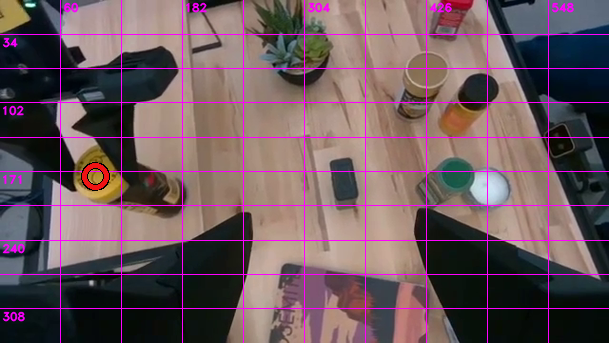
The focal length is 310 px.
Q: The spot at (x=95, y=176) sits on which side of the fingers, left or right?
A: I'd say left.
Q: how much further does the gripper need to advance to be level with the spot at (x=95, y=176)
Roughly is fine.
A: Looks like 0.14 metres.
